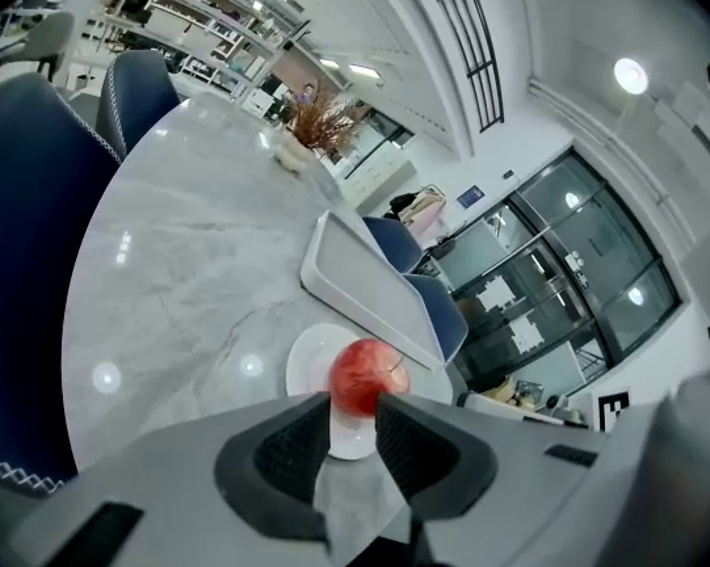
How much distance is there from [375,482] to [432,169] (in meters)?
4.403

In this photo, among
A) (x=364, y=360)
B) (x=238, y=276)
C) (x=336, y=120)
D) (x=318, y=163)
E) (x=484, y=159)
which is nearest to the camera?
(x=364, y=360)

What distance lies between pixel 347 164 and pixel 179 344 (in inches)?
196.62

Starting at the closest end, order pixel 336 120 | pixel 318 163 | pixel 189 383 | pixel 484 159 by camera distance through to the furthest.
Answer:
pixel 189 383 < pixel 336 120 < pixel 318 163 < pixel 484 159

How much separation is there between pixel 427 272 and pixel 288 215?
11.928ft

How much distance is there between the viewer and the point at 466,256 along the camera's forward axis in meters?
3.284

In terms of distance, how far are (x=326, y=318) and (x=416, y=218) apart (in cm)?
319.0

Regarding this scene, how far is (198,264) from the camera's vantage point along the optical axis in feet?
0.536

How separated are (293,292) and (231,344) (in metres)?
0.107

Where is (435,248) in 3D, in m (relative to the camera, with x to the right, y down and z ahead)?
(1.228, -0.545, 2.937)

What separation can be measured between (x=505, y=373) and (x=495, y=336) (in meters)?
0.647

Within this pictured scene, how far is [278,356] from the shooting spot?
17.3 centimetres

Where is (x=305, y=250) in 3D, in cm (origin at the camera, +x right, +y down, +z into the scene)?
(-8.2, -5.6, 32.1)

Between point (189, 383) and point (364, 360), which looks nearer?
point (189, 383)

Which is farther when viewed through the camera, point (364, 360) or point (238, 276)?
point (238, 276)

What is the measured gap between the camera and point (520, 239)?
278.9 cm

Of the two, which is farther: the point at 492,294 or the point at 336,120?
the point at 492,294

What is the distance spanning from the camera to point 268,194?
1.119 feet

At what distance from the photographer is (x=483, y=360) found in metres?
2.882

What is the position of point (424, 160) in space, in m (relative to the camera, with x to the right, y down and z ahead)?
(1.404, -2.505, 3.616)

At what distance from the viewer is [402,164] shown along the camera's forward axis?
11.294 feet

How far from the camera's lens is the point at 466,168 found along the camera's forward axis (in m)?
3.137

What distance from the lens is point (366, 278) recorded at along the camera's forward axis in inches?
16.20
